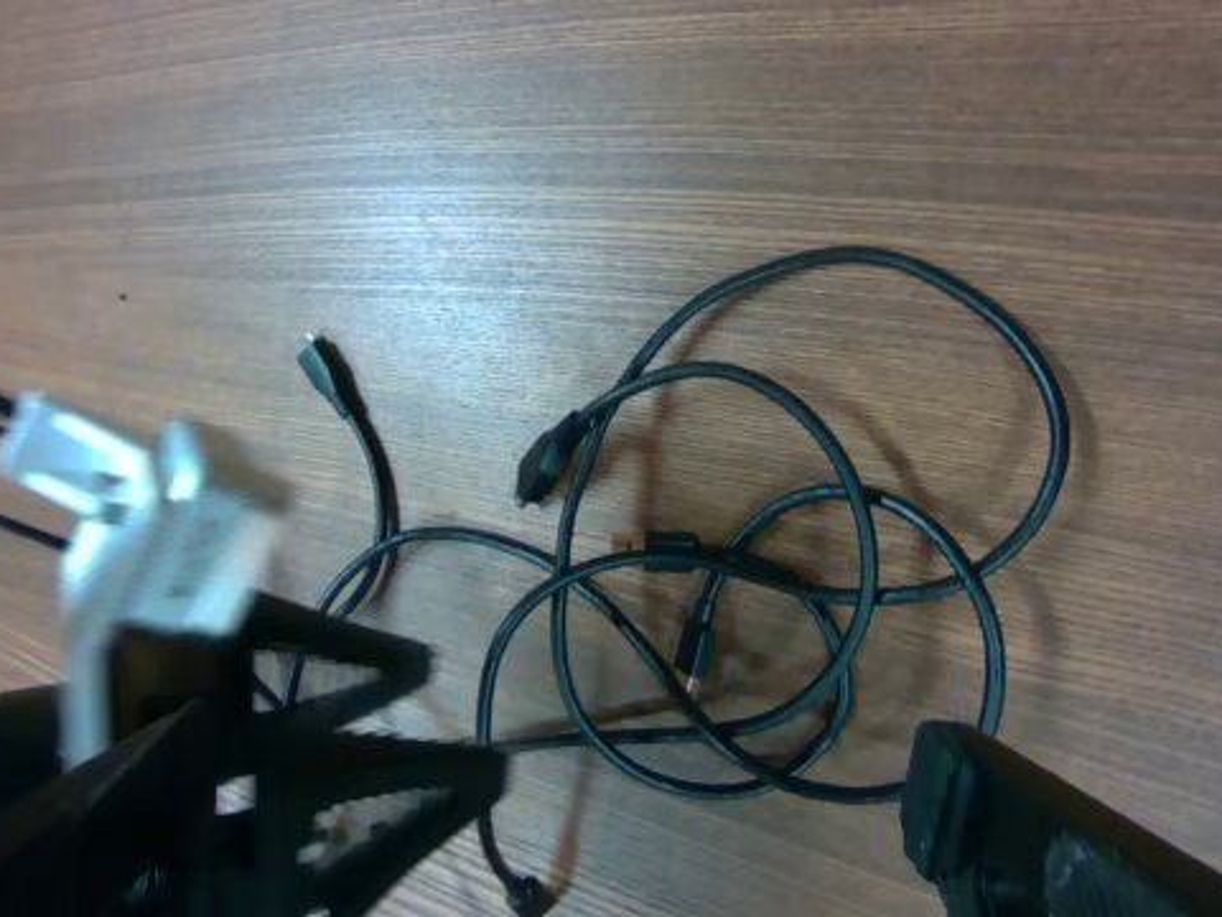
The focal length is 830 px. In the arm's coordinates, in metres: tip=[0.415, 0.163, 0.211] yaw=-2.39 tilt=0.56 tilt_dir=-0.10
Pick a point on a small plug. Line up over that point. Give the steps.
Small plug: at (543, 462)
Spot straight below the gripper: (807, 545)
Error right in the picture ~ -0.099 m
Error up in the picture ~ 0.028 m
Picture right, in the arm's axes = (cos(yaw), sin(yaw)) = (cos(-2.39), sin(-2.39)) = (-0.731, -0.683)
Picture up, in the arm's axes = (-sin(yaw), cos(yaw)) = (0.683, -0.731)
Move = error right * picture right + error up * picture up = -0.099 * (-0.731, -0.683) + 0.028 * (0.683, -0.731) = (0.091, 0.047) m
Target = tip + move = (0.415, 0.163) + (0.091, 0.047) = (0.506, 0.210) m
Length of the move = sqrt(0.091**2 + 0.047**2) = 0.102 m
Already lined up (within 0.02 m)? 0.102 >= 0.02, so no
